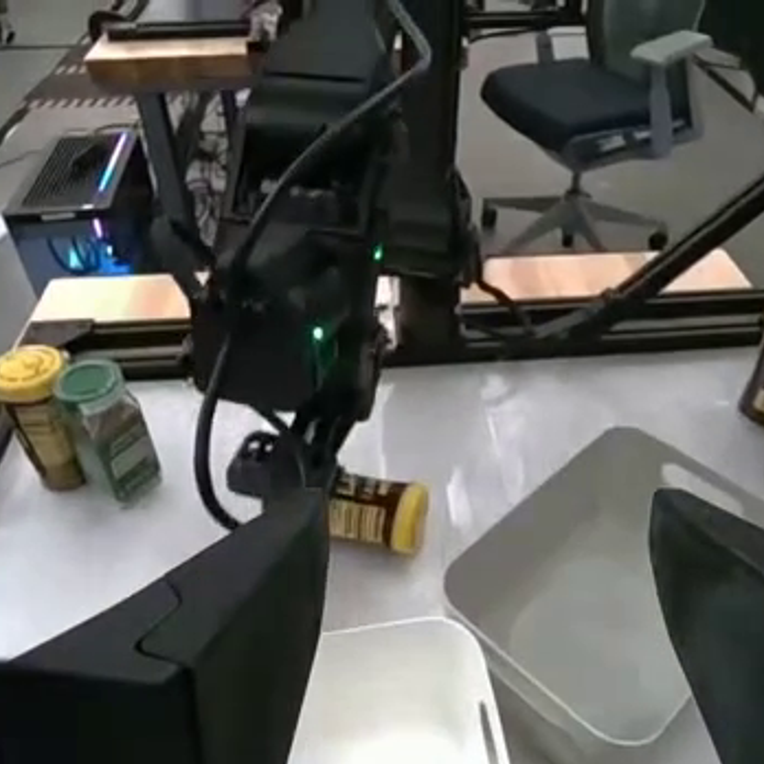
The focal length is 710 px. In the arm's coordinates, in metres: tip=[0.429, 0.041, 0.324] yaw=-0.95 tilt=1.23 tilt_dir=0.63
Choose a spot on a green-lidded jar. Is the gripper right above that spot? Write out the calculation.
Green-lidded jar: at (108, 429)
Spot straight below the gripper: below the picture
Gap right in the picture ≈ -0.245 m
Gap up in the picture ≈ 0.293 m
Picture right, in the arm's axes = (cos(yaw), sin(yaw)) = (cos(-0.95), sin(-0.95)) = (0.582, -0.813)
Picture up, in the arm's axes = (-sin(yaw), cos(yaw)) = (0.813, 0.582)
Move = gap right × picture right + gap up × picture up = -0.245 × (0.582, -0.813) + 0.293 × (0.813, 0.582) = (0.096, 0.370) m
New position = tip + move = (0.429, 0.041) + (0.096, 0.370) = (0.525, 0.411) m
Length of the move = √(0.096² + 0.370²) = 0.382 m
Lined up (within 0.02 m)? 0.382 ≥ 0.02, so no
